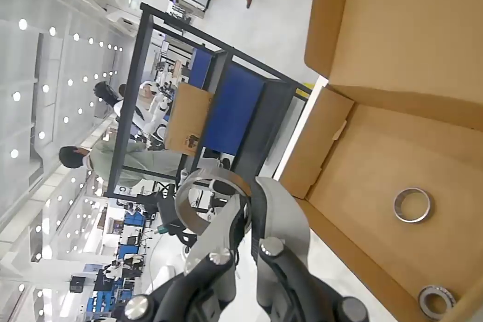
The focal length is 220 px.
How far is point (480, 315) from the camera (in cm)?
20.9
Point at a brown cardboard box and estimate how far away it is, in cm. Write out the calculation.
Location: (192, 102)
Edge pixels: (178, 151), (196, 87)
Size in pixels = sqrt((196 - 178)^2 + (151 - 87)^2) = 66 px
Actual size: about 31.1 cm
Depth = focal length * actual size / size in pixels = 220 * 31.1 / 66 = 103.7 cm
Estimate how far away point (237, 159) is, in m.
1.55
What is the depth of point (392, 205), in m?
0.30
